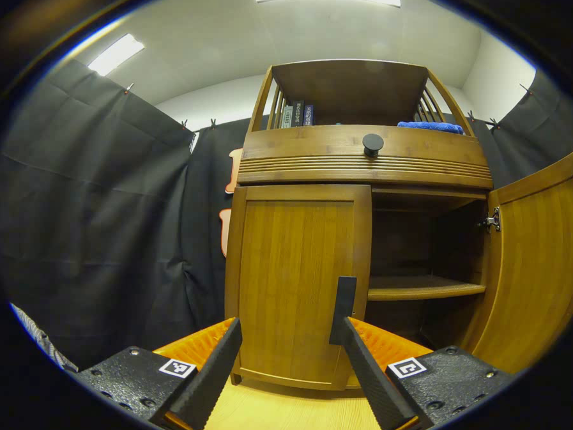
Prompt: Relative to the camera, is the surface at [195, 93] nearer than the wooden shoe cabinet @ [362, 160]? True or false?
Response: False

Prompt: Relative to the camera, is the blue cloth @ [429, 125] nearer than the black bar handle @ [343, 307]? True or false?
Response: False

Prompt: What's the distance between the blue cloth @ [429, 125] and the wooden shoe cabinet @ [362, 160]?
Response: 22.9 centimeters

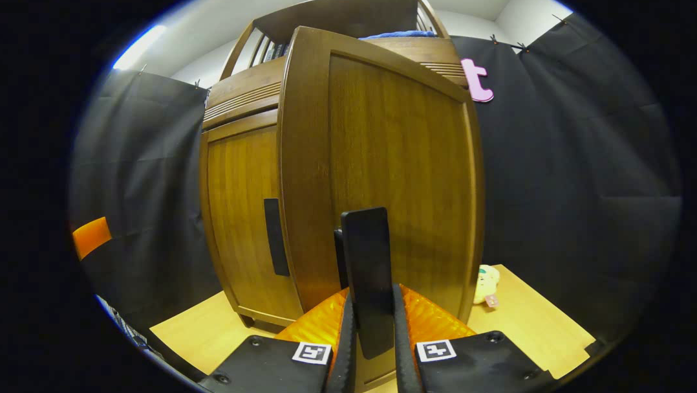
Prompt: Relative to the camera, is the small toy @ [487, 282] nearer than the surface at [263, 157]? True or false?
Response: False

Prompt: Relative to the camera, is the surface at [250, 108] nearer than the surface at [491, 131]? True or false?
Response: True

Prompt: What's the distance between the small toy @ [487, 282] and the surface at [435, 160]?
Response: 53.0 centimeters

